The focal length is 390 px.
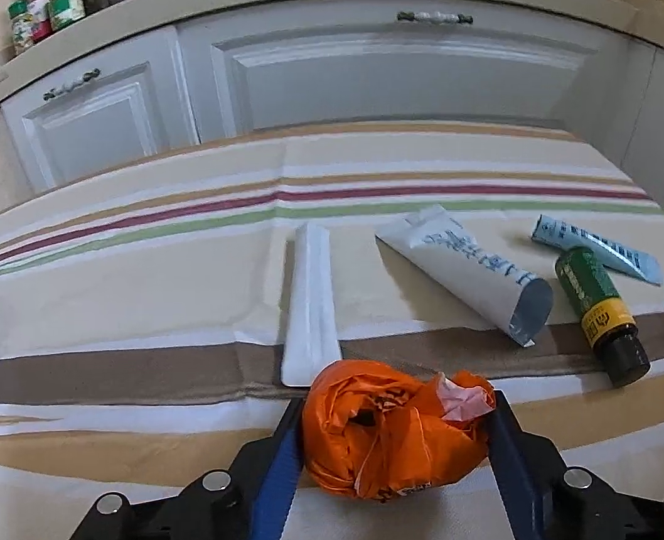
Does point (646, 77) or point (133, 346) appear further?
point (646, 77)

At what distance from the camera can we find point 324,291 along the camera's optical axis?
0.577ft

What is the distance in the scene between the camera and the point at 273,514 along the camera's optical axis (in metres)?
0.07

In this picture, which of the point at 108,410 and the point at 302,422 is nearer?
the point at 302,422

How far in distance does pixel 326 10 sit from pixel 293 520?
60.1cm

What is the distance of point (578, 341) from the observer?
0.14 meters

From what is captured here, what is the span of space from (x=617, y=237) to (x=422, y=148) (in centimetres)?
16.3

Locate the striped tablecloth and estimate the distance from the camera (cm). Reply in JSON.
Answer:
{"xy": [77, 296], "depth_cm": 20.1}

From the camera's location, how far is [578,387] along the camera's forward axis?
12.8 centimetres

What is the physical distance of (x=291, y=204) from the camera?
0.794 feet

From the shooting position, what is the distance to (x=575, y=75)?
1.790ft

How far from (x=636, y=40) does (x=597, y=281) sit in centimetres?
71.5

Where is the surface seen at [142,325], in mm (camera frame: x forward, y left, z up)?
(178, 98, -25)

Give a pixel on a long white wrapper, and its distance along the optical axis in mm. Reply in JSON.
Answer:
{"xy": [312, 302], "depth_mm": 169}

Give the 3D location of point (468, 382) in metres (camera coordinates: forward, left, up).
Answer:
(0.101, -0.038, -0.032)

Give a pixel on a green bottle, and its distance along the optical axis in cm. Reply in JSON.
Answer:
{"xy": [598, 309], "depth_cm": 13.5}

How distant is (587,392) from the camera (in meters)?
0.12

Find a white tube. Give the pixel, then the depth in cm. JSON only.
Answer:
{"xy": [466, 271], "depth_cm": 15.1}

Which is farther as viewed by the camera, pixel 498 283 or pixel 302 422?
pixel 498 283

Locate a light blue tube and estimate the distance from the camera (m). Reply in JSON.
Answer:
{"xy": [624, 258], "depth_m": 0.169}

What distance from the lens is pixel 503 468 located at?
0.08 metres

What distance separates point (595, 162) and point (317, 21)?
43.9 cm

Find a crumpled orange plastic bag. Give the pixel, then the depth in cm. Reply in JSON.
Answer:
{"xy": [391, 441], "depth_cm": 8.6}
